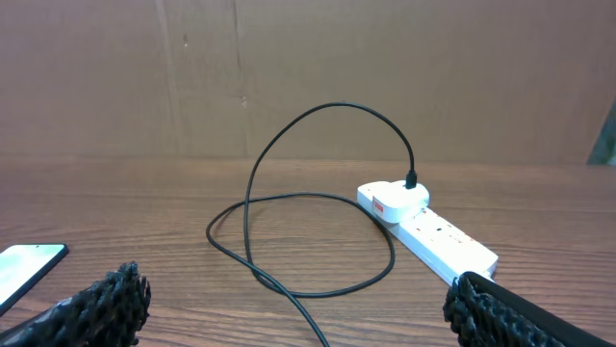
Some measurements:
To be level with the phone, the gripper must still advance 217 mm.
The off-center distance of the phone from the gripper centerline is 329 mm left.
